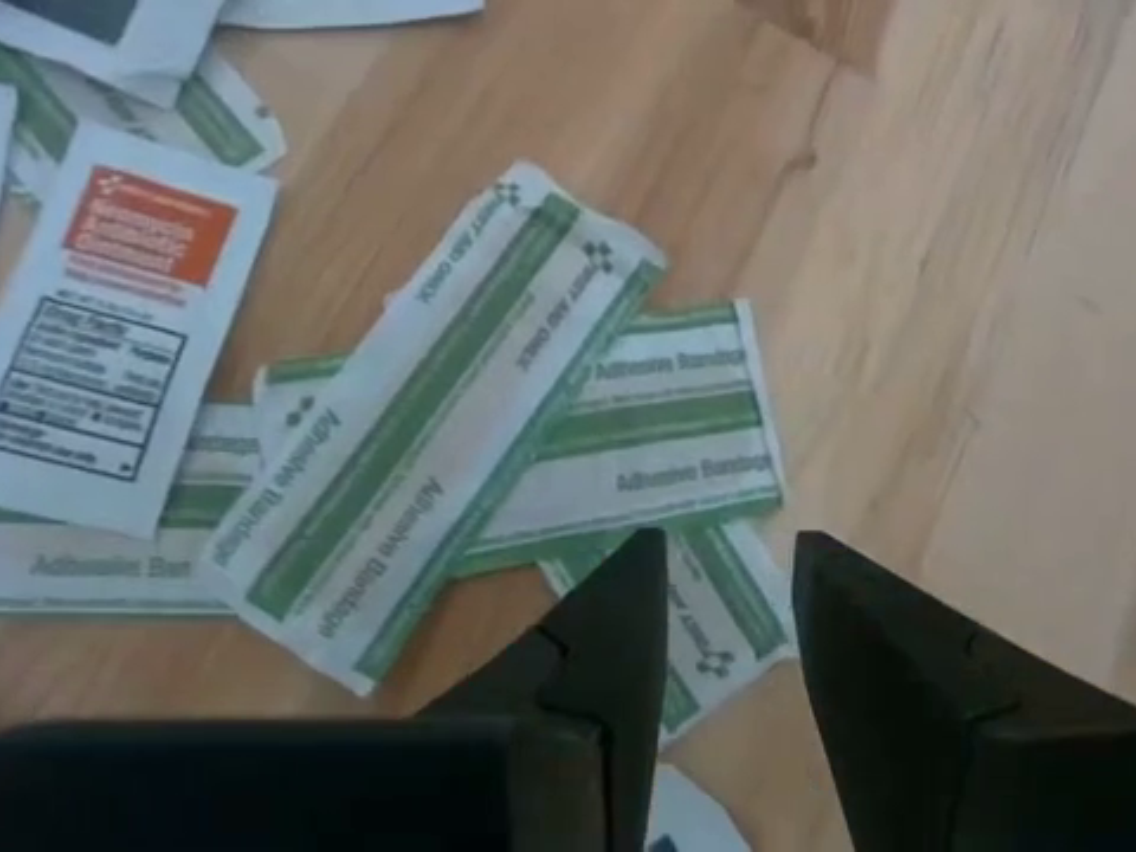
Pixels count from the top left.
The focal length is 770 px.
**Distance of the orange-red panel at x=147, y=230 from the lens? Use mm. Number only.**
124

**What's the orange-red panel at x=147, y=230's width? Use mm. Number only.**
15

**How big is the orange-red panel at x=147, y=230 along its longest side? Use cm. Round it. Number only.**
2

